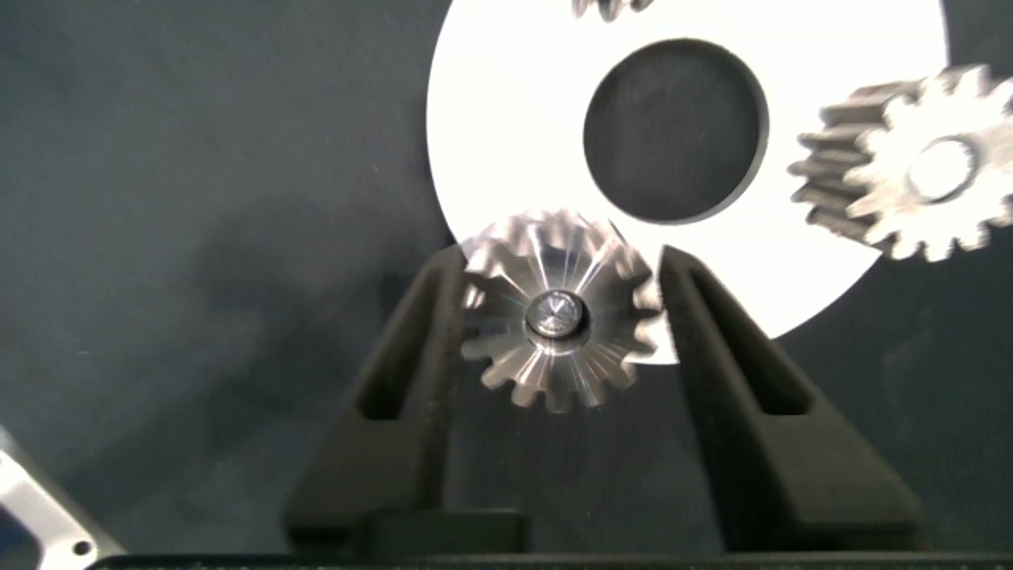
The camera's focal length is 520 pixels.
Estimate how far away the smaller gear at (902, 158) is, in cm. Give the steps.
True size ≈ 3.9 cm
Endpoints: (902, 83), (902, 257)
Size in pixels = 257 − 83 = 174 px
Distance = focal length × true size ÷ size in pixels = 520 × 3.9 ÷ 174 = 11.7 cm
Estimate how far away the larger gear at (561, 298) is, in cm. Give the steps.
True size ≈ 4.8 cm
Endpoints: (556, 412), (565, 213)
Size in pixels = √((565 − 556)² + (412 − 213)²) = 199 px
Distance = focal length × true size ÷ size in pixels = 520 × 4.8 ÷ 199 = 12.5 cm
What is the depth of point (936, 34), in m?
0.132
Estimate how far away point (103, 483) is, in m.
0.198
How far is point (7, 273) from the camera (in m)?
0.175
